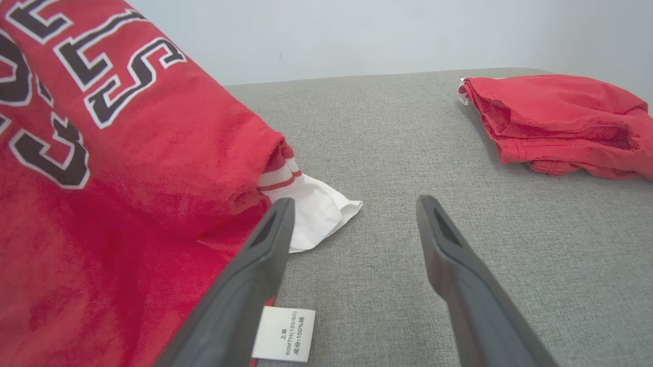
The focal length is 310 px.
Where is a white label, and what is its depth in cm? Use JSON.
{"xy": [284, 334], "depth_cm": 16.4}
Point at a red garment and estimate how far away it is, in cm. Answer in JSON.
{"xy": [567, 123], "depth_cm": 22.1}
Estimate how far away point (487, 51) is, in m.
0.608
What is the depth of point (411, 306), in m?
0.172
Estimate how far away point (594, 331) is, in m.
0.160
